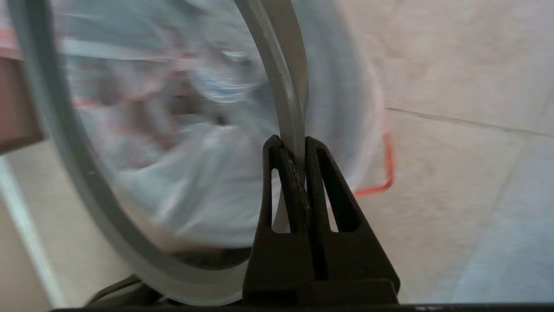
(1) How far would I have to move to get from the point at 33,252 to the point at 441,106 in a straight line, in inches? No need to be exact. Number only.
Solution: 42
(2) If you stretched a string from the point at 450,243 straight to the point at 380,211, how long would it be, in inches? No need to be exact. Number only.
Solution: 5
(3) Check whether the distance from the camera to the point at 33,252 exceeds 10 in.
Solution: yes
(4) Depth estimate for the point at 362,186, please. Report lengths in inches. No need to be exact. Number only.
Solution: 20
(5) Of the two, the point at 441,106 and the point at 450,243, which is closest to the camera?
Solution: point at 441,106
